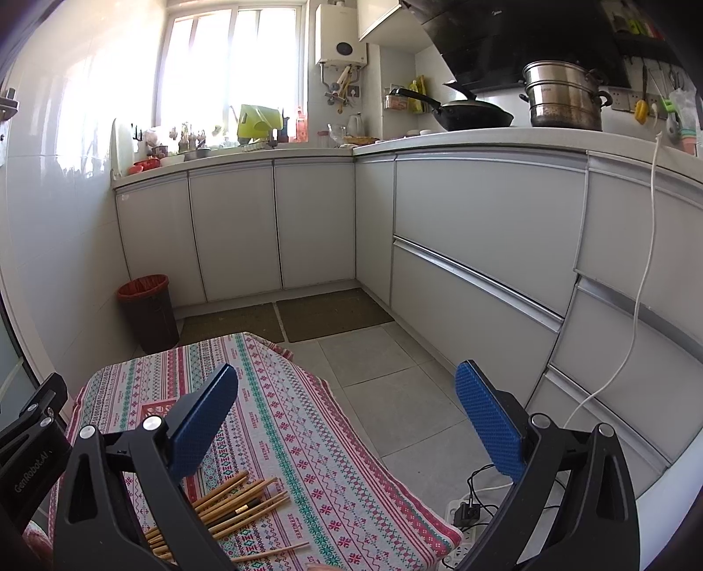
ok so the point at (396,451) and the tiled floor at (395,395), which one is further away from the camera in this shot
The tiled floor at (395,395) is more distant.
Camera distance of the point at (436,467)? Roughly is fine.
Close to 56 centimeters.
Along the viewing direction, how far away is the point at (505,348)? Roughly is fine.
60 centimeters, roughly.
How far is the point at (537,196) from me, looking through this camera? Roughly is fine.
About 44 centimeters from the camera.
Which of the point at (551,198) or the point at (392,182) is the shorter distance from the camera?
The point at (551,198) is in front.
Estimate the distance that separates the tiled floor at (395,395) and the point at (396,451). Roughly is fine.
Straight line: 22 centimeters.
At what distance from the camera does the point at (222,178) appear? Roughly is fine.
I'd estimate 106 centimeters.
